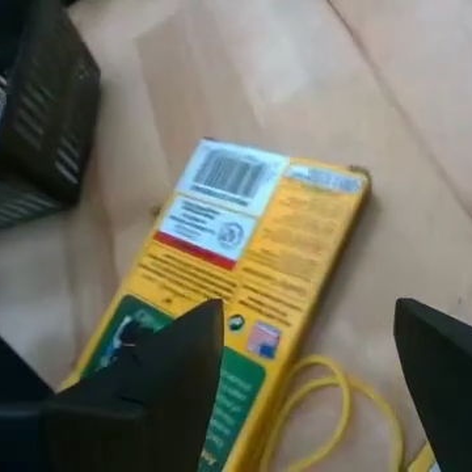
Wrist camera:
* **the crayon box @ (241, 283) left/right of gripper:** Left.
* **approach-axis distance from fingertips to the crayon box:** 2.5 cm.
